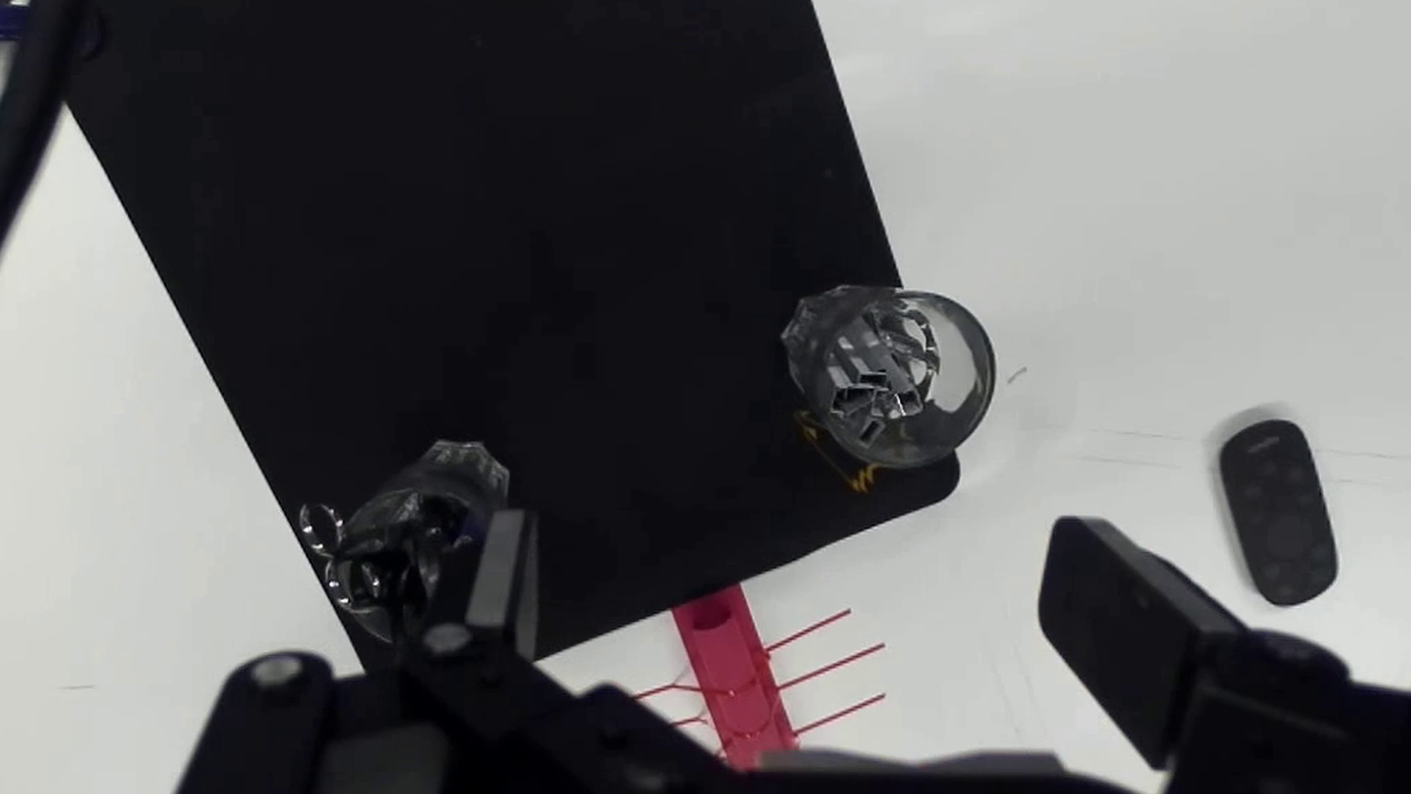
<question>For a two-finger grasp, how wide is the dark remote? Report lengths in metres. Answer in JSON.</question>
<answer>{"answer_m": 0.05}</answer>
<question>please estimate depth for the dark remote
Report lengths in metres. Answer in JSON.</question>
<answer>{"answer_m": 0.59}</answer>
